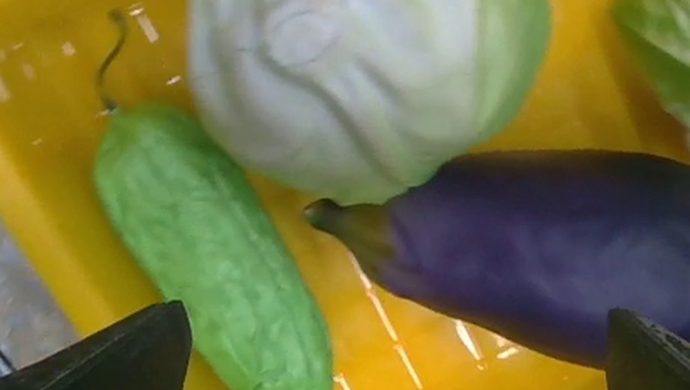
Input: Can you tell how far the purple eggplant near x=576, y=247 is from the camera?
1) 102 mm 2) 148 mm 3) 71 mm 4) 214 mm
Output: 4
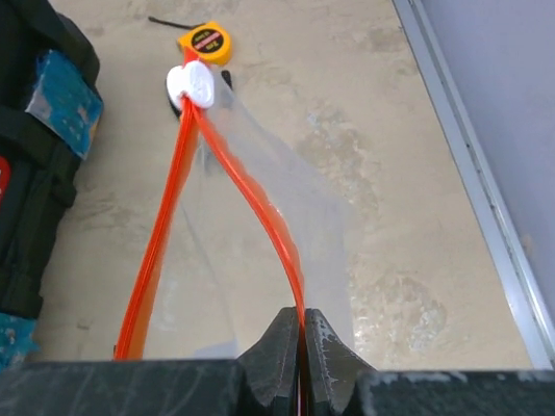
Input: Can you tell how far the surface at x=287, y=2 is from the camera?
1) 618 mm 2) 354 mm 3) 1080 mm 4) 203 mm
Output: 1
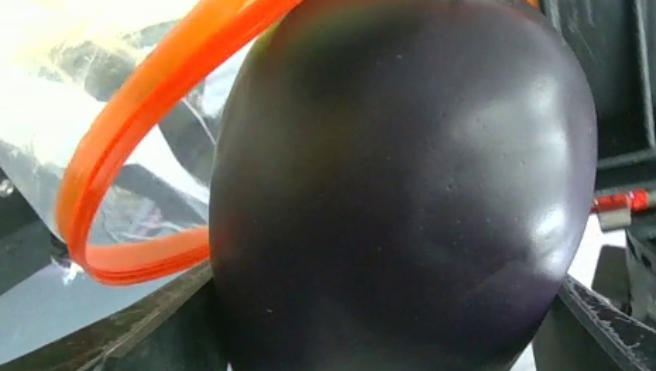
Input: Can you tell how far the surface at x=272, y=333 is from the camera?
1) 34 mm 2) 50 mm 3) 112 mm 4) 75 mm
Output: 3
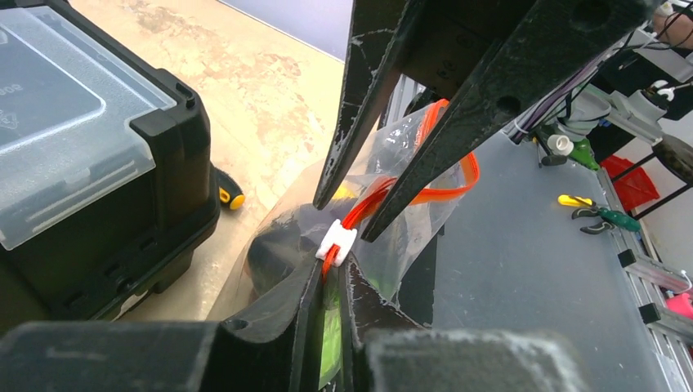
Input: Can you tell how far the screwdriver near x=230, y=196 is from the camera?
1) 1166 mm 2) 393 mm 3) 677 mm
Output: 2
